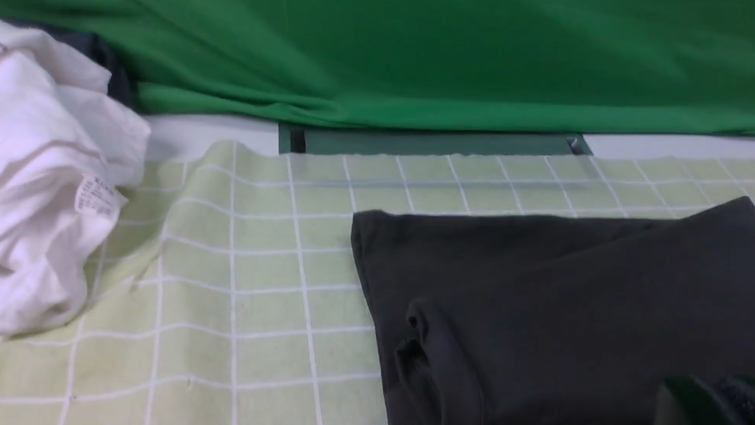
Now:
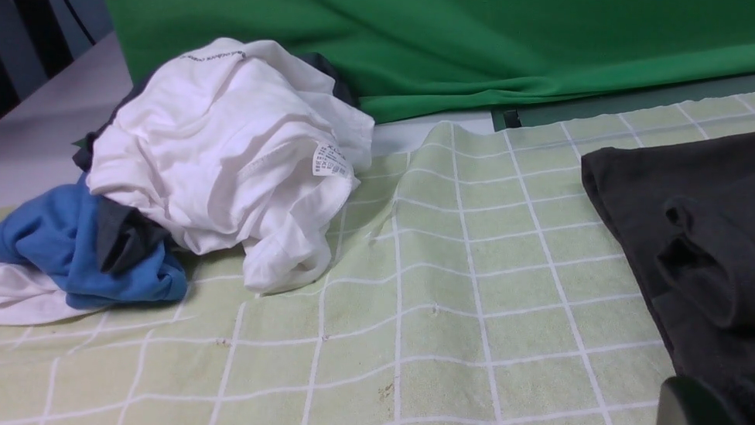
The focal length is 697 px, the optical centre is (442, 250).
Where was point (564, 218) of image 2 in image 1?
[329, 276]
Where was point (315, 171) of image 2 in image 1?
[77, 208]
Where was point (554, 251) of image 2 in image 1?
[313, 316]
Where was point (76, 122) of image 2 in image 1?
out of view
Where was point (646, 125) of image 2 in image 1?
[419, 175]
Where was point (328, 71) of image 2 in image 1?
[104, 57]
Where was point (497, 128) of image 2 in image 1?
[282, 149]
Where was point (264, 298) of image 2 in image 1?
[9, 344]
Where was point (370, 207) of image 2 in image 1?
[137, 232]
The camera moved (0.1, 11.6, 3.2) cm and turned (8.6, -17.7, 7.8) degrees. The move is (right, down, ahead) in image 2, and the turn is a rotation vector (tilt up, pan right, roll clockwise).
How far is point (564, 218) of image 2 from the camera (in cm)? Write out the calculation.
Match in image 1: (329, 276)
Lens distortion: small
Without the rotation = (329, 276) rotated by (-8.6, 17.7, -7.8) degrees = (558, 383)
Disparity in y = 383 - 218 = 165 px
Pixels from centre = 383 - 250 = 133 px
Depth = (focal length * move down - pixels from centre * move ahead) / disparity = (697 * 11.6 - 133 * 3.2) / 165 = (8085.2 - 425.6) / 165 = 7659.6 / 165 = 46.4 cm
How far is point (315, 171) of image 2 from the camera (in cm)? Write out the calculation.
Match in image 1: (77, 208)
Lens distortion: small
Without the rotation = (77, 208) rotated by (-8.6, 17.7, -7.8) degrees = (323, 344)
Disparity in y = 344 - 171 = 173 px
Pixels from centre = 344 - 250 = 94 px
Depth = (focal length * move down - pixels from centre * move ahead) / disparity = (697 * 11.6 - 94 * 3.2) / 173 = (8085.2 - 300.8) / 173 = 7784.4 / 173 = 45.0 cm
